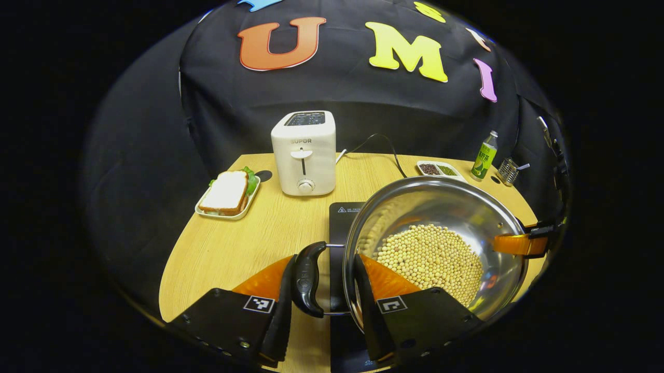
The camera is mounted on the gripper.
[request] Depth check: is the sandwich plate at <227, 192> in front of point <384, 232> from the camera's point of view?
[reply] nope
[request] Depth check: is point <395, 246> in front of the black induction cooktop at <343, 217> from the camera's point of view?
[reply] yep
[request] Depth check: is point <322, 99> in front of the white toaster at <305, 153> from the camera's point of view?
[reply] nope
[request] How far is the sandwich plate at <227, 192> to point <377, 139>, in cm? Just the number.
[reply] 50.0
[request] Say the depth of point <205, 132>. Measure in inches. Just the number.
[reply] 18.2
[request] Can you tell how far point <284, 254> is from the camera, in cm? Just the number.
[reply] 23.4
